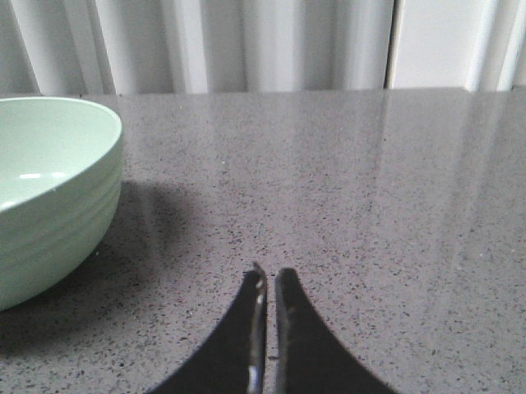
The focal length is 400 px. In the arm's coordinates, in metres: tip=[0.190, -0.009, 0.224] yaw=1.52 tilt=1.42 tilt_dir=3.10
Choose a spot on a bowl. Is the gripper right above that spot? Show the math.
Bowl: at (61, 147)
Where the gripper would land: below the image
Error right in the image ~ -0.170 m
Error up in the image ~ 0.225 m
Image right, in the arm's axes = (cos(yaw), sin(yaw)) = (cos(1.52), sin(1.52)) = (0.051, 0.999)
Image up, in the arm's axes = (-sin(yaw), cos(yaw)) = (-0.999, 0.051)
Move = error right * image right + error up * image up = -0.170 * (0.051, 0.999) + 0.225 * (-0.999, 0.051) = (-0.233, -0.158) m
Target = tip + move = (0.190, -0.009) + (-0.233, -0.158) = (-0.043, -0.167) m
Length of the move = sqrt((-0.233)**2 + (-0.158)**2) = 0.282 m
Lined up (within 0.02 m)? 0.282 >= 0.02, so no
